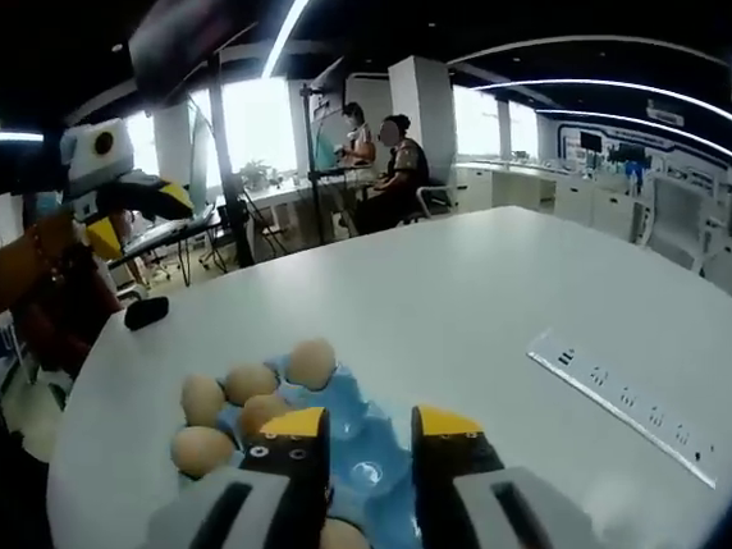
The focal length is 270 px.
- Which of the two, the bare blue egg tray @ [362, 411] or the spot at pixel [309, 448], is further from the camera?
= bare blue egg tray @ [362, 411]
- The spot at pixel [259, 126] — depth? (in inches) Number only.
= 134
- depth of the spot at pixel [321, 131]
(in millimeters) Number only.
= 1510
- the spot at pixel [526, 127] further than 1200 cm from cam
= No
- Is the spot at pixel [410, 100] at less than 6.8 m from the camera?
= Yes
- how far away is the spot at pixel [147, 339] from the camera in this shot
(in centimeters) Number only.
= 30
